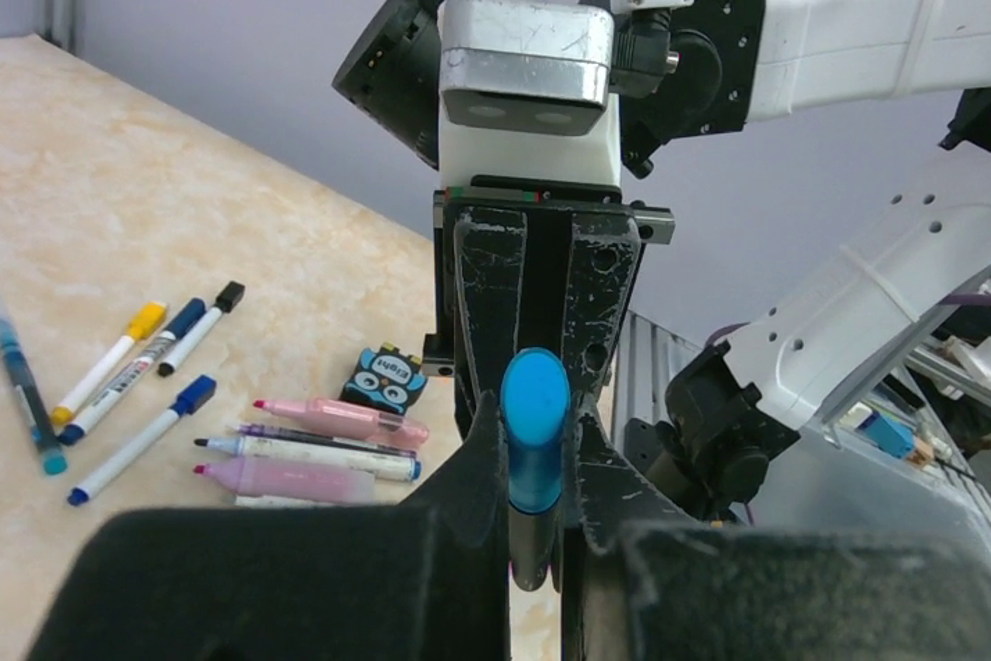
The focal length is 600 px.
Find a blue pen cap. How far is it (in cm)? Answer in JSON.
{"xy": [533, 393], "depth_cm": 13.2}
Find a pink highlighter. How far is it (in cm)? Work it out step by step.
Location: (260, 477)
Endpoints: (194, 471), (373, 487)
Span in the image = sqrt((373 - 194)^2 + (487 - 471)^2) = 180 px
Physical span ≈ 10.2 cm
Depth = focal length * physical span / span in the image = 600 * 10.2 / 180 = 34.0 cm
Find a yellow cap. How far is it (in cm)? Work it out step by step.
Location: (149, 317)
Endpoints: (131, 336), (164, 304)
Span in the image = sqrt((164 - 131)^2 + (336 - 304)^2) = 46 px
Physical span ≈ 3.1 cm
Depth = focal length * physical span / span in the image = 600 * 3.1 / 46 = 40.4 cm
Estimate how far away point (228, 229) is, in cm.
53.0
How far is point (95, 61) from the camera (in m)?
0.693
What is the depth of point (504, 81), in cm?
14.5
